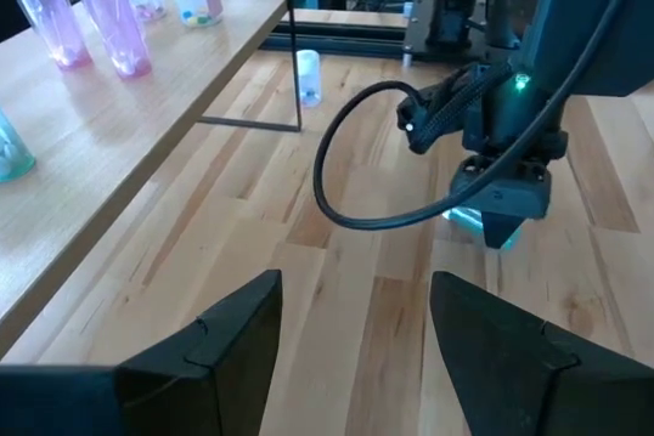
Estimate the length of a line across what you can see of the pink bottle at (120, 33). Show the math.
Physical size: about 2.4 cm
Endpoints: (103, 42), (138, 25)
Apparent size = sqrt((138 - 103)^2 + (42 - 25)^2) = 39 px
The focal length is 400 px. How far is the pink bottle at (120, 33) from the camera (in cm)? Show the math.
Depth = focal length * physical size / apparent size = 400 * 2.4 / 39 = 24.6 cm
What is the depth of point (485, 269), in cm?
31.9
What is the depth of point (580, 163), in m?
0.40
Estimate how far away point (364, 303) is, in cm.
30.2
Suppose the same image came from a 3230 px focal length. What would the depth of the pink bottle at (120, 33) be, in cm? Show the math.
Depth = focal length * physical size / apparent size = 3230 * 2.4 / 39 = 198.8 cm
